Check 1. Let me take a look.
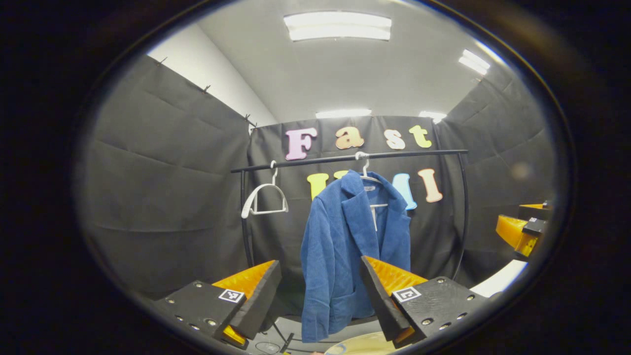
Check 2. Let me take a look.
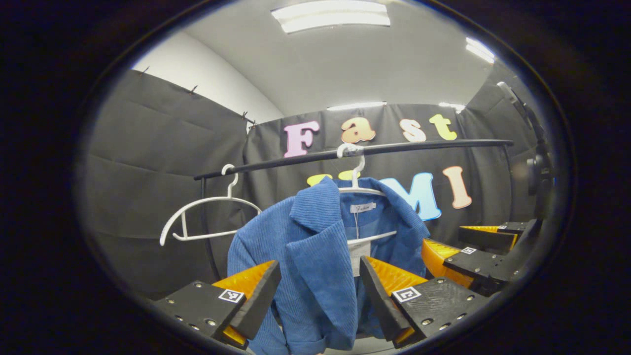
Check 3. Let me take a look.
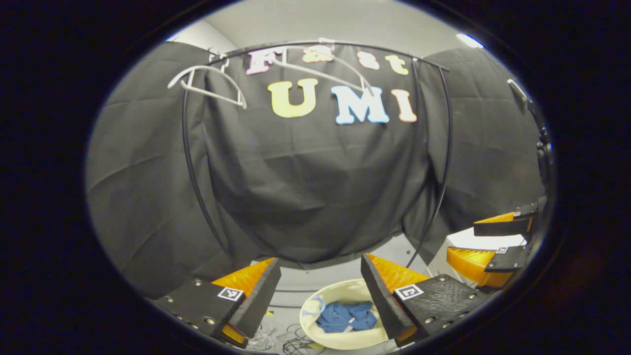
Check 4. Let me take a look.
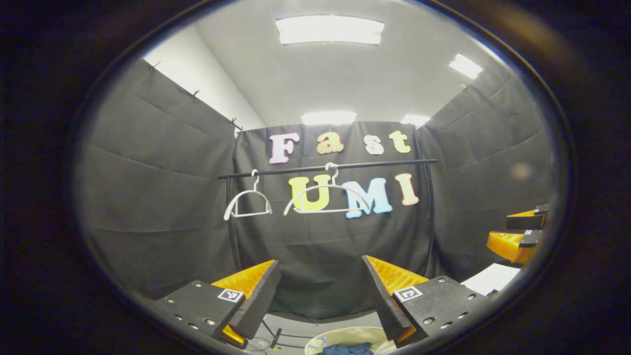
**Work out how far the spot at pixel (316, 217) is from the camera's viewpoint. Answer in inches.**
46.7

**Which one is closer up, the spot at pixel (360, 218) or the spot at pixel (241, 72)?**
spot at pixel (360, 218)

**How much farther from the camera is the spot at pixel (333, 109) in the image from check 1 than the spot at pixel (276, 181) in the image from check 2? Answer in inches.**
68.2

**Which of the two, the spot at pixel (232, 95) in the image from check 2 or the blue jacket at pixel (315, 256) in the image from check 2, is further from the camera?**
spot at pixel (232, 95) in the image from check 2

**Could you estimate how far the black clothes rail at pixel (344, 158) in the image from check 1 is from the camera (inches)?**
22.0

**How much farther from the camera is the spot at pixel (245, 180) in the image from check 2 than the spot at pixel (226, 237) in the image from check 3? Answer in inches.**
9.4

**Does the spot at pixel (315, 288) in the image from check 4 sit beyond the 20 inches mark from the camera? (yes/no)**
Yes

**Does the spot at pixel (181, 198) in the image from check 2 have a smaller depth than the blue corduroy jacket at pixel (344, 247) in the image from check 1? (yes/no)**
No

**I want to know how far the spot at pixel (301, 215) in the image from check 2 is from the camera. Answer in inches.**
7.9

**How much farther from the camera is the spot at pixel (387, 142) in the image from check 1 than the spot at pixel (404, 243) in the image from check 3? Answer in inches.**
7.8

